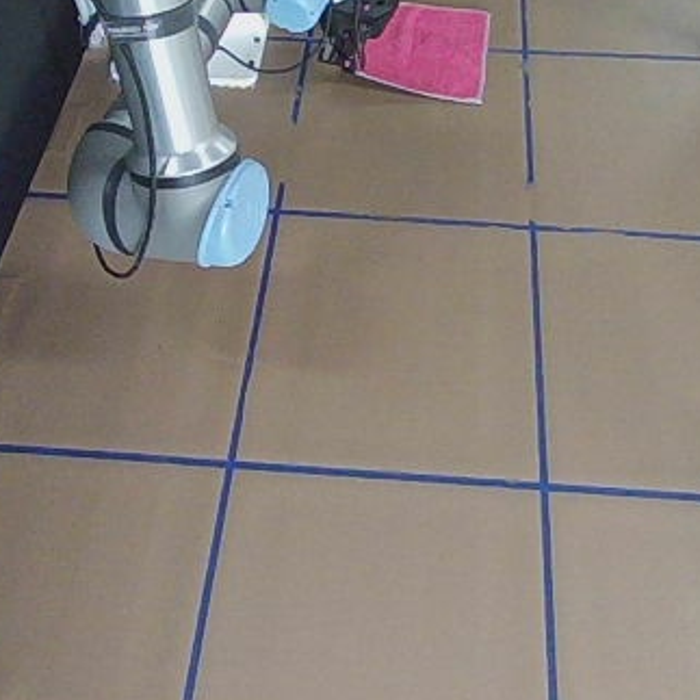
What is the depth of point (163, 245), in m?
0.843
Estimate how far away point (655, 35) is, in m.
1.498
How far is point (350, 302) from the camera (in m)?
1.162
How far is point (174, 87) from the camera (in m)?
0.777
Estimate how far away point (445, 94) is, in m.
1.397
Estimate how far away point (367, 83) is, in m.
1.409
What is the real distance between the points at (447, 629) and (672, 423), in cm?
39.6
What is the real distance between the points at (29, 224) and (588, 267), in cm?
85.6
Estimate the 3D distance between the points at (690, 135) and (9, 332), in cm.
111.0
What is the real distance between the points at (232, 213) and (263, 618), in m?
0.474
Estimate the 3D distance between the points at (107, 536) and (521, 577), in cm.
50.0
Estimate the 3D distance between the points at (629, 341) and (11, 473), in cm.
84.0
